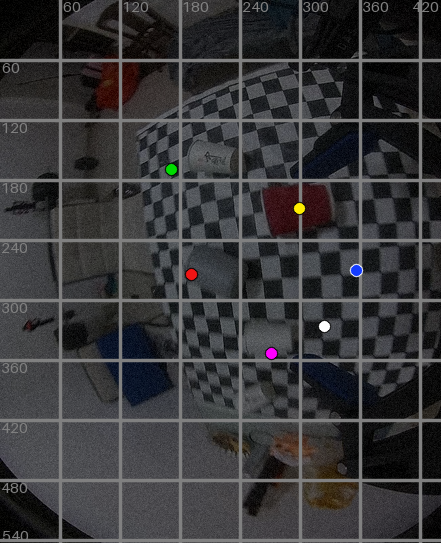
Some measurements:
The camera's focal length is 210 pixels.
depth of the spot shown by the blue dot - 0.317 metres.
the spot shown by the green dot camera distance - 0.456 metres.
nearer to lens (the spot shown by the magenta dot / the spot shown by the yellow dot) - The spot shown by the yellow dot.
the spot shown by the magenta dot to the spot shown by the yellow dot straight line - 0.304 metres.
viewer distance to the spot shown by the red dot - 0.381 metres.
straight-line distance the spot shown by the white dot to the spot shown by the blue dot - 0.121 metres.
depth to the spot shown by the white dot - 0.359 metres.
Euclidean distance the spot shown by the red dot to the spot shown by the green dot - 0.274 metres.
